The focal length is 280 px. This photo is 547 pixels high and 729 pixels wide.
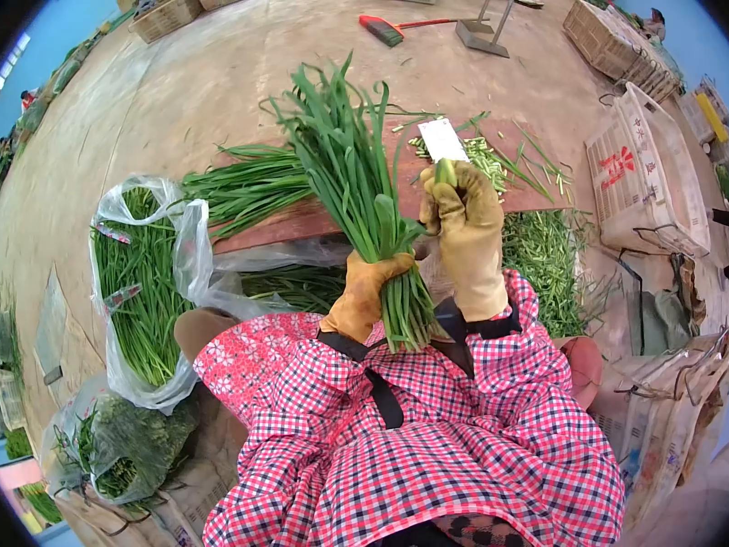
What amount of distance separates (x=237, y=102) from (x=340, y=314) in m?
1.238

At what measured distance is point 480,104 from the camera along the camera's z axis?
1.030 metres

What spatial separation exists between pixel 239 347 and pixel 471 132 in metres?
0.708

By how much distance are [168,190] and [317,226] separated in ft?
1.375

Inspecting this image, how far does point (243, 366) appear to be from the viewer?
43.5 cm

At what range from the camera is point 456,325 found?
321mm

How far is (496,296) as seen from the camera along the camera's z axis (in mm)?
265

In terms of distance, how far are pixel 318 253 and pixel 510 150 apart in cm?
54.9

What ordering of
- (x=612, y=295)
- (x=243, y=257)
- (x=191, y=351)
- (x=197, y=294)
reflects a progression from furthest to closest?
1. (x=612, y=295)
2. (x=243, y=257)
3. (x=197, y=294)
4. (x=191, y=351)

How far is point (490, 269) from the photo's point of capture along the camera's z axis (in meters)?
0.255

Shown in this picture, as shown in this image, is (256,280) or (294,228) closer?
(294,228)

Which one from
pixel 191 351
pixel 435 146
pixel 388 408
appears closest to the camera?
pixel 388 408

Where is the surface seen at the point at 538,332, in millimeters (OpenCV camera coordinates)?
(225, 75, 305)

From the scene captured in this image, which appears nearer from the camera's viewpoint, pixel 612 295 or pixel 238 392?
pixel 238 392

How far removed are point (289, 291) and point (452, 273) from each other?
0.585 metres

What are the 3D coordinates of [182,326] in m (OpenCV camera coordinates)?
(-0.331, 0.094, 0.425)

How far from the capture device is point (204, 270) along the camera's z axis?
1.578 feet

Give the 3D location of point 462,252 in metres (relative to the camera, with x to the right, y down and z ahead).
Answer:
(0.088, -0.019, 0.243)

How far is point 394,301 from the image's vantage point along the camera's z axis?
37.5 cm

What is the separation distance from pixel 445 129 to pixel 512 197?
223 mm

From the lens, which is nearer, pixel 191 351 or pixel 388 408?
pixel 388 408

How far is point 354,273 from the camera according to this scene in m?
0.378

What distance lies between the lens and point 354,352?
1.208 feet
